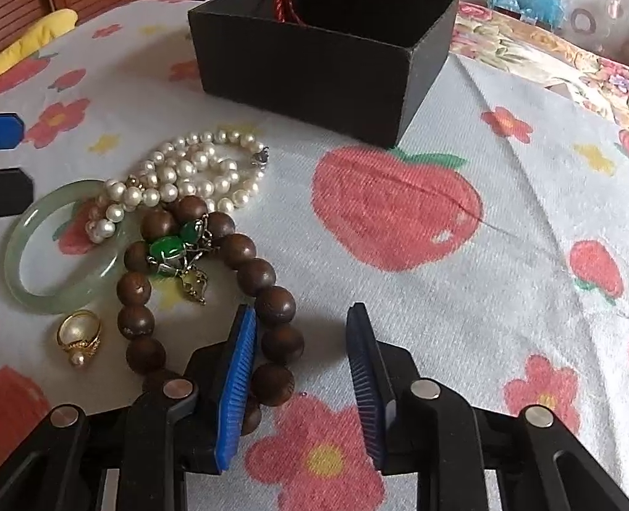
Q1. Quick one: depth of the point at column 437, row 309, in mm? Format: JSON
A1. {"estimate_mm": 135}

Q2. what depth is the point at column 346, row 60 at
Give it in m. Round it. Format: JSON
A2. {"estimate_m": 0.16}

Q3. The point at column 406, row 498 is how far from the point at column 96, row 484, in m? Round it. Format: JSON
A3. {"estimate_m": 0.09}

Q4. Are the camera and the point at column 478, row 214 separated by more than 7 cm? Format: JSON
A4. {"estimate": true}

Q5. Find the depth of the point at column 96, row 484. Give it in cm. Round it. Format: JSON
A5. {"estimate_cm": 6}

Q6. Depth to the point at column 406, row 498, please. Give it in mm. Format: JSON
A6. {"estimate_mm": 97}

